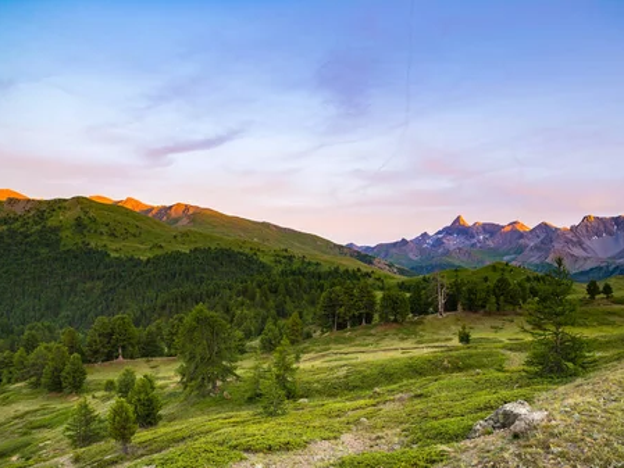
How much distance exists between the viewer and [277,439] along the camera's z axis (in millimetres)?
27640

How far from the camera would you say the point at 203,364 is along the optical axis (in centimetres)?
6187

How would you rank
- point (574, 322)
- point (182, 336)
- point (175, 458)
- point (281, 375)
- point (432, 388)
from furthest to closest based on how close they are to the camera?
point (182, 336)
point (281, 375)
point (432, 388)
point (574, 322)
point (175, 458)

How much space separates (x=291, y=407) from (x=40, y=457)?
34.6 metres

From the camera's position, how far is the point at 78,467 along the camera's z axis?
1514 inches

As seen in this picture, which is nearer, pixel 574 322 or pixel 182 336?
pixel 574 322

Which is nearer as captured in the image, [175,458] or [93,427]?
[175,458]

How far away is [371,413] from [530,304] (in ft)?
60.9

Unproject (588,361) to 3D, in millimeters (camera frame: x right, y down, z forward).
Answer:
(29763, 13863, 37646)

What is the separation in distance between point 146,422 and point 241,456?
3644 cm

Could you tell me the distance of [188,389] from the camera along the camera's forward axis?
65.8 m

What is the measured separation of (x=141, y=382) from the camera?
55620 mm

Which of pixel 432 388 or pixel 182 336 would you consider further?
pixel 182 336

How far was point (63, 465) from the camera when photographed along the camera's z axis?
41.3 m

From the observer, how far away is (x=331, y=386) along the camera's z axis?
5325 cm

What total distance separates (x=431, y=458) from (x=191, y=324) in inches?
2081

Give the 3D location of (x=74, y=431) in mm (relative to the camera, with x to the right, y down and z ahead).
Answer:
(-33428, 28094, 53734)

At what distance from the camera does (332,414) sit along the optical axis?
1412 inches

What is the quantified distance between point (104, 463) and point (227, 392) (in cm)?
2740

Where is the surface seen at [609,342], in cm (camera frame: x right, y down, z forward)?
(4722, 1737, 5538)

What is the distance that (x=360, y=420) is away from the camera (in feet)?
104

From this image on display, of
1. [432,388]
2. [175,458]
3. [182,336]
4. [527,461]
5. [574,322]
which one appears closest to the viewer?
[527,461]

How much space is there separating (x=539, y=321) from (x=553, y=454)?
74.6ft
